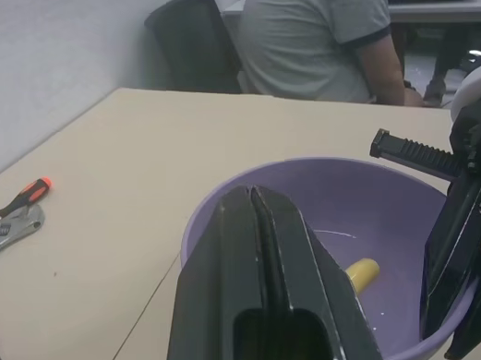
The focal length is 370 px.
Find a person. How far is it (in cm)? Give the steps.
Location: (318, 23)
Opposite edges: (239, 30), (390, 30)
Apparent size = 390 - 239 = 151 px
Physical size ≈ 36.1 cm
Distance = focal length · physical size / apparent size = 370 · 36.1 / 151 = 88.5 cm
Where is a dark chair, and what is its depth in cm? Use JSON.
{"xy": [193, 42], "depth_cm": 92.1}
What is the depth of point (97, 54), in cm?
73.8
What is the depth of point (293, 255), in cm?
6.6
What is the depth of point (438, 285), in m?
0.13
